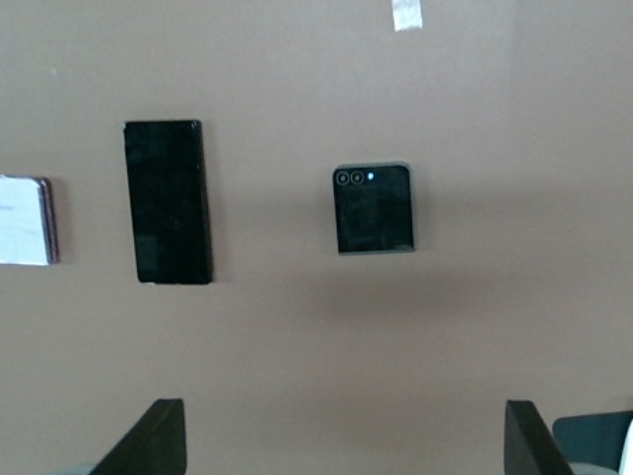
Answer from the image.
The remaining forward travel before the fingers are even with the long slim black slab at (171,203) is 345 mm.
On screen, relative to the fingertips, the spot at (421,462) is lower.
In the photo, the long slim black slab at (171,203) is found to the left of the gripper.
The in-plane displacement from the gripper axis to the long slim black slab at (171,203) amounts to 186 mm left and 37 mm up.
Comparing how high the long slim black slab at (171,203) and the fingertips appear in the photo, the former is higher.
